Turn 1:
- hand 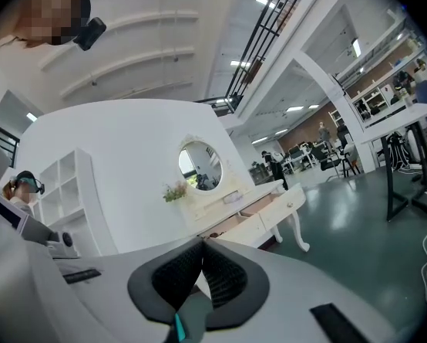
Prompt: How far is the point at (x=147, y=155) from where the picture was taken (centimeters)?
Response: approx. 109.7 centimetres

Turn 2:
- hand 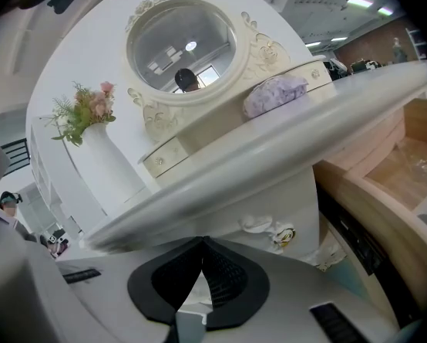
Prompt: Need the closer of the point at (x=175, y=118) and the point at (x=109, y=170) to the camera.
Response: the point at (x=109, y=170)

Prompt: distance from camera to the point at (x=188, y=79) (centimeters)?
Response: approx. 38.8 centimetres

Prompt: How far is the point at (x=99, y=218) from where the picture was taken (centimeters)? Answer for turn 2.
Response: approx. 64.5 centimetres

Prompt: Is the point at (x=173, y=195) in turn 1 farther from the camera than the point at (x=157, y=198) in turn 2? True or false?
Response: true

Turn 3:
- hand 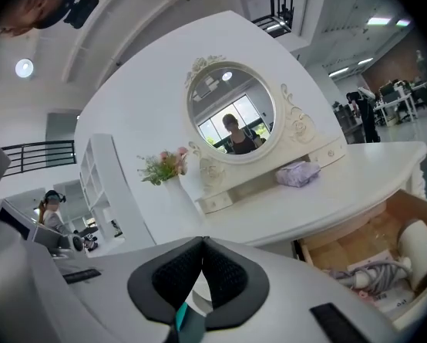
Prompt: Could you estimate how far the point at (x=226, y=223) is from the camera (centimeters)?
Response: approx. 37.1 centimetres

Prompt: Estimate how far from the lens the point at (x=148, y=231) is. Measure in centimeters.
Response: approx. 97.8 centimetres

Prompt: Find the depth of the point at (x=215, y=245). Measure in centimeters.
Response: approx. 8.7 centimetres

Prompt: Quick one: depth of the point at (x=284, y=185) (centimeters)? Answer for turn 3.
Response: approx. 43.3 centimetres

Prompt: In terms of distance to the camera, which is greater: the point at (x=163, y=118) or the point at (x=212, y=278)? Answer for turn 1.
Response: the point at (x=163, y=118)

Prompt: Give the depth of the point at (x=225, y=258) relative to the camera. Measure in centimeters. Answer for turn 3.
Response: approx. 6.9 centimetres

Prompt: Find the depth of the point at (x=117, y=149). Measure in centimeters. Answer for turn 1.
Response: approx. 103.2 centimetres

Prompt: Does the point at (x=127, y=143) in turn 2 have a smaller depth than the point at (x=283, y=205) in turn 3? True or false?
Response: false

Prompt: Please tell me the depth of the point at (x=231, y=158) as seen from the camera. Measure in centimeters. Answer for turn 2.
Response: approx. 6.3 centimetres

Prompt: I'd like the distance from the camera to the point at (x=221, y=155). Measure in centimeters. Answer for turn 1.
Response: approx. 129.2 centimetres

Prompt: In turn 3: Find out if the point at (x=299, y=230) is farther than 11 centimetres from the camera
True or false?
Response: true

